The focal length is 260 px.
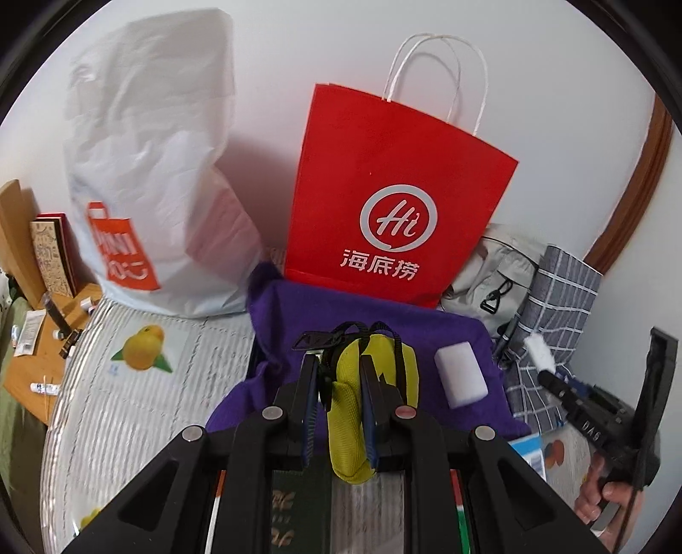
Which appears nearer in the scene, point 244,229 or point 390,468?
point 390,468

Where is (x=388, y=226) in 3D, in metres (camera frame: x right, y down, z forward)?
(0.056, -0.076, 0.273)

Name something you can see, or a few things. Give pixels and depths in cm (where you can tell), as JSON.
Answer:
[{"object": "wooden side table", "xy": [43, 354]}, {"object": "white plastic bag", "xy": [158, 171], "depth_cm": 14.2}, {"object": "white cloth", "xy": [540, 347], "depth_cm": 21.3}, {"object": "red paper bag", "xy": [392, 213], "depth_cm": 26.2}, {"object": "small yellow bag", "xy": [347, 415], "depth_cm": 10.7}, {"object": "white sponge block", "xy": [460, 377], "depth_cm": 29.5}]

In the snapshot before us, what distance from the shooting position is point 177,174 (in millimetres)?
150

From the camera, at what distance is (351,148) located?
21.3 cm

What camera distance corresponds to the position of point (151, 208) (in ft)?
0.510

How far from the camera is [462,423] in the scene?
283mm

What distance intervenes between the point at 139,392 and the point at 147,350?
0.053 m

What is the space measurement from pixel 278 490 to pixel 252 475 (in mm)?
150

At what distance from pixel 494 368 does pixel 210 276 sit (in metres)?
0.386

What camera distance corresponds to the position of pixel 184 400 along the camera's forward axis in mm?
231

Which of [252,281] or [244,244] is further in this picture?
[252,281]

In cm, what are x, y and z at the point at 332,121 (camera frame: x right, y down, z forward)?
(-0.4, -15.4, 19.5)

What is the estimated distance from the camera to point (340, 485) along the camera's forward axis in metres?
0.215

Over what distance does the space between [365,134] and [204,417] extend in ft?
1.046

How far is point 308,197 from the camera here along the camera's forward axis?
0.254m

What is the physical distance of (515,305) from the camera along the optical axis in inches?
13.87

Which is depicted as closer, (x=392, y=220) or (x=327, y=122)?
(x=327, y=122)
